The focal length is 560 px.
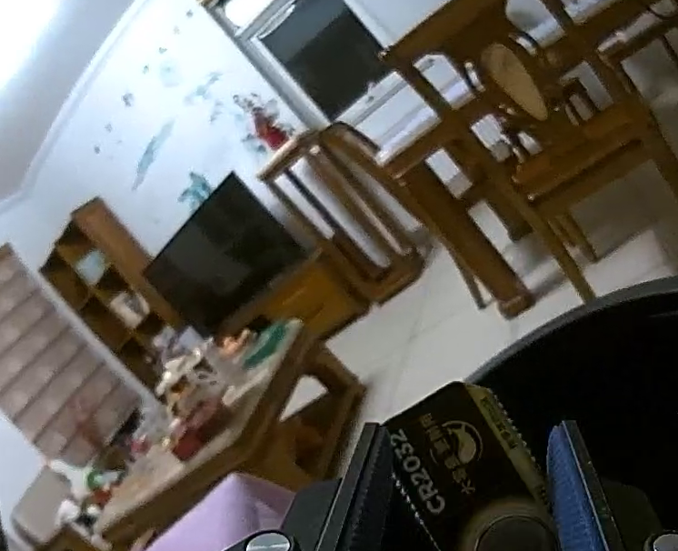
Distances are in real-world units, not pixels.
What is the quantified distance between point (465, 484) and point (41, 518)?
14.088 ft

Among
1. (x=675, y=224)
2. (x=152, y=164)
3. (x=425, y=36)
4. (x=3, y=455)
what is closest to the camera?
(x=425, y=36)

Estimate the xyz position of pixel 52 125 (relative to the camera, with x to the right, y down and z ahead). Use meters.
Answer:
(-2.632, -1.331, 4.474)

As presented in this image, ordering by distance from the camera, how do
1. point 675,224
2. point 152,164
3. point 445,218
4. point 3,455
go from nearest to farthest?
1. point 675,224
2. point 445,218
3. point 3,455
4. point 152,164

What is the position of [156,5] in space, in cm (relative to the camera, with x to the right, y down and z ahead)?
(-147.0, -201.3, 377.1)

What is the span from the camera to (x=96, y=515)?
306.3 centimetres

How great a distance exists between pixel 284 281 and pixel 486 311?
1.759m

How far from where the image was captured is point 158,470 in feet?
7.691

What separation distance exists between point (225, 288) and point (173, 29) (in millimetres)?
1988

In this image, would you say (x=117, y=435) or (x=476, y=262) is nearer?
(x=476, y=262)

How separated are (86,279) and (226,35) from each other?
2.324 meters

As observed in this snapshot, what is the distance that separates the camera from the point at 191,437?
2.068 m

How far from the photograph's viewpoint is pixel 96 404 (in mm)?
4472

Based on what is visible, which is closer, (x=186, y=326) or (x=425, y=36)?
(x=425, y=36)

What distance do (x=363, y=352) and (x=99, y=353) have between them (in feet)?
9.731

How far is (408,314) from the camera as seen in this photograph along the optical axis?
2.998 metres

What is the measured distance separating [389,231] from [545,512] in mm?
3568

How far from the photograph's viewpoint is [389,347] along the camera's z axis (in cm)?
281.1

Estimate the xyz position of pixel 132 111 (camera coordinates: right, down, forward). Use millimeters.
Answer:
(-1709, -1303, 4199)

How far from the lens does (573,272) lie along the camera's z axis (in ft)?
5.126

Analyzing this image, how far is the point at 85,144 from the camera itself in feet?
14.595

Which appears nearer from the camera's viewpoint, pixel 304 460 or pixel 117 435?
pixel 304 460

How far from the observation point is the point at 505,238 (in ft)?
8.956
